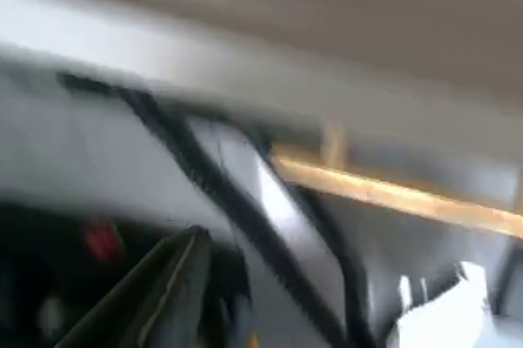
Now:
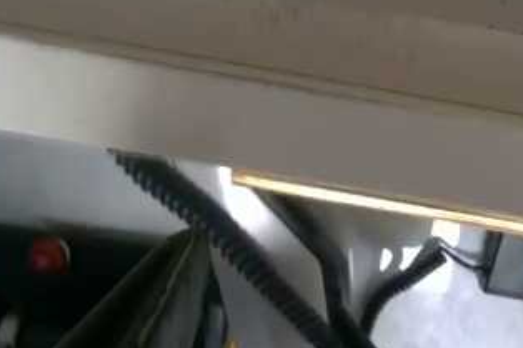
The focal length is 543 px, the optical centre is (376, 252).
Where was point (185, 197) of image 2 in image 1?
[223, 190]
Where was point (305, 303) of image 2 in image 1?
[324, 304]
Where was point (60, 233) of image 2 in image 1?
[112, 227]
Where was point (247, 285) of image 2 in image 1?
[273, 280]
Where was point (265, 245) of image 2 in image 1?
[292, 242]
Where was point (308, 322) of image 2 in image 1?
[327, 322]
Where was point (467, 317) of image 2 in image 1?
out of view
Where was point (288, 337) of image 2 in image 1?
[306, 334]
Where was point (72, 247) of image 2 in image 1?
[121, 239]
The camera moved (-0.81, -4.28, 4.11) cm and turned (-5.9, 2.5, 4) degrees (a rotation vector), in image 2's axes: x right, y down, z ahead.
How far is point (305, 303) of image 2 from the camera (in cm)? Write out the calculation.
Same point in image 1: (324, 304)
Lens distortion: small
Corrected for the turn = (324, 304) rotated by (5.9, -2.5, -4) degrees = (302, 252)
Shift in y = 252 - 303 = -51 px
Pixels from centre = 252 - 252 = 0 px
Depth = (focal length * move down - pixels from centre * move ahead) / shift = (543 * (-4.28) - 0 * 4.11) / (-51) = (-2324.04 - 0) / (-51) = -2324.04 / (-51) = 45.6 cm
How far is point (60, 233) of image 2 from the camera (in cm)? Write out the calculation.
Same point in image 1: (112, 227)
Lens distortion: small
Corrected for the turn = (112, 227) rotated by (5.9, -2.5, -4) degrees = (77, 189)
Shift in y = 189 - 233 = -44 px
Pixels from centre = 189 - 252 = -63 px
Depth = (focal length * move down - pixels from centre * move ahead) / shift = (543 * (-4.28) - (-63) * 4.11) / (-44) = (-2324.04 - (-258.93)) / (-44) = -2065.11 / (-44) = 46.9 cm
